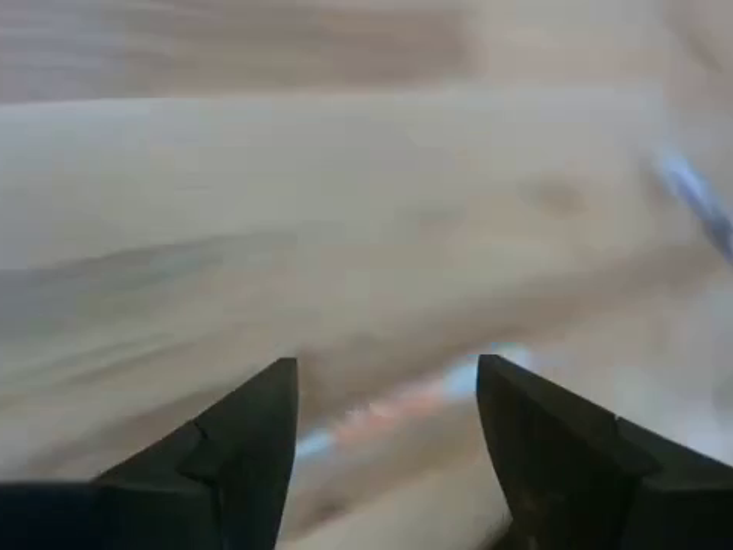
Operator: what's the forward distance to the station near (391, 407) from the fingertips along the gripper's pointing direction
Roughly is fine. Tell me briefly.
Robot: About 89mm along the axis.
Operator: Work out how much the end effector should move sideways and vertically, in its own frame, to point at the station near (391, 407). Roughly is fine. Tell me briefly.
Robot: Move the gripper 9mm right and 72mm down.
